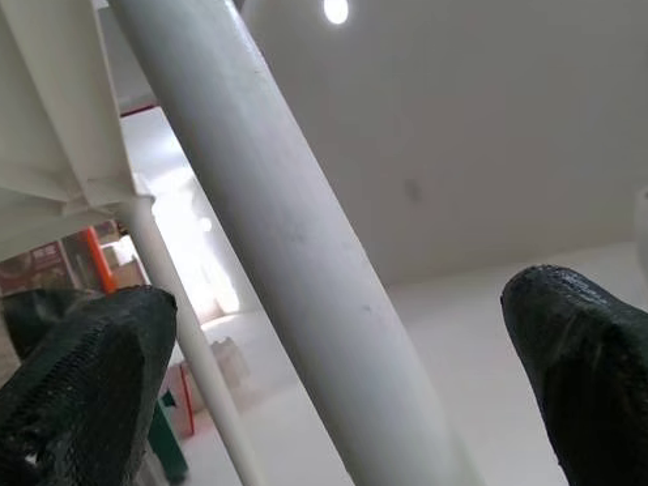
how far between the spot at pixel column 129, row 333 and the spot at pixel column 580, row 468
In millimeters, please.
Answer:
approx. 70 millimeters
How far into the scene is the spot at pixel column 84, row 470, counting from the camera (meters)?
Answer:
approx. 0.065 meters
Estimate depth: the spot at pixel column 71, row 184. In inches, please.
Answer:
approx. 19.4 inches
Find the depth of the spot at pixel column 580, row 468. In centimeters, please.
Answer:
approx. 8.0 centimeters
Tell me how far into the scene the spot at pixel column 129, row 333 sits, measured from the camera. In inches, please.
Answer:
approx. 3.1 inches
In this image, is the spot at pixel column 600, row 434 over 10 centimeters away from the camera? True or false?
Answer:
false
